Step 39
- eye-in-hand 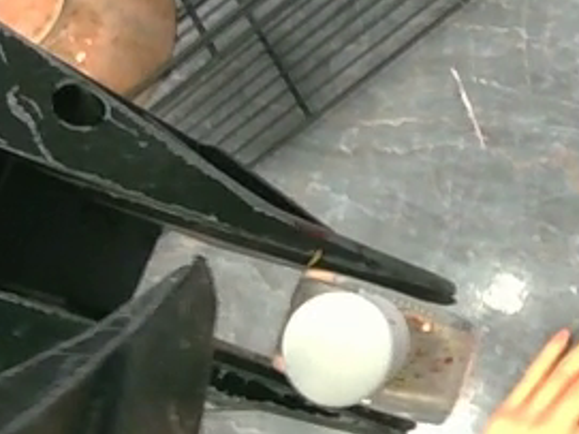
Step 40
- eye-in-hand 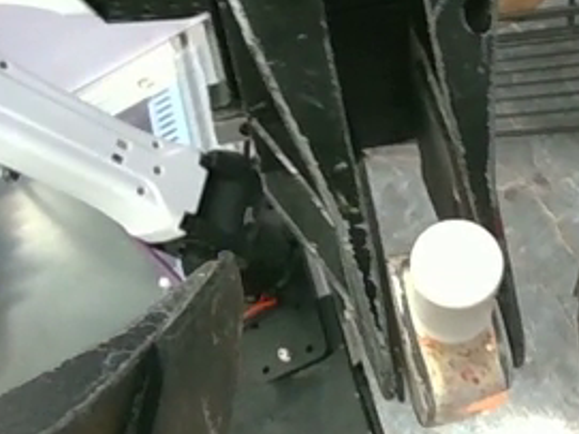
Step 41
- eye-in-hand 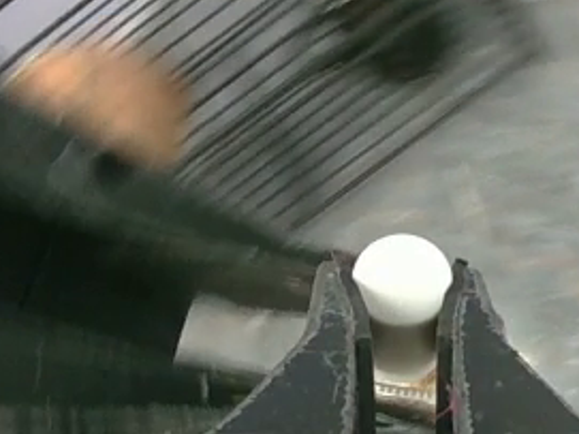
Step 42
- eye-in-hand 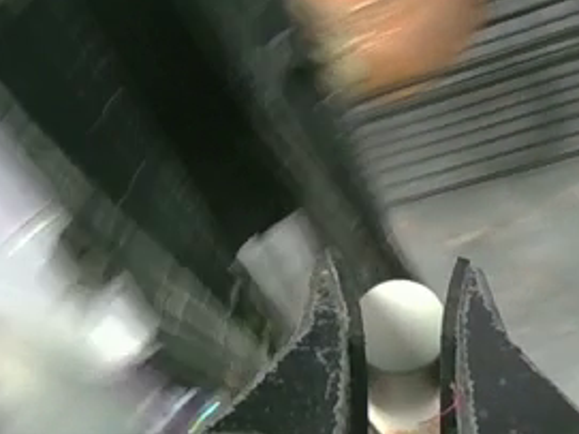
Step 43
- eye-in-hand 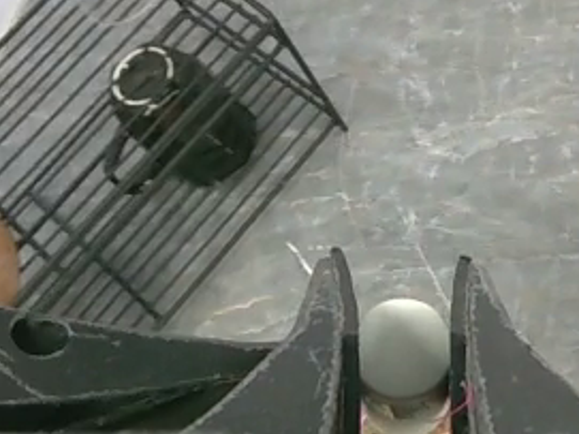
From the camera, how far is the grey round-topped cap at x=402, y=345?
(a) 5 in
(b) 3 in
(a)
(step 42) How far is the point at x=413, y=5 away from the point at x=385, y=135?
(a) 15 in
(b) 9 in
(b)
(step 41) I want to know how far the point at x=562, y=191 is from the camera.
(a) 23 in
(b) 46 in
(a)
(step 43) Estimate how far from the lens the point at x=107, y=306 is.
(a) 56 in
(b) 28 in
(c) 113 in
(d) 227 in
(b)
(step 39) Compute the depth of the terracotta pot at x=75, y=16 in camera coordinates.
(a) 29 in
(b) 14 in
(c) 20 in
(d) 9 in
(c)
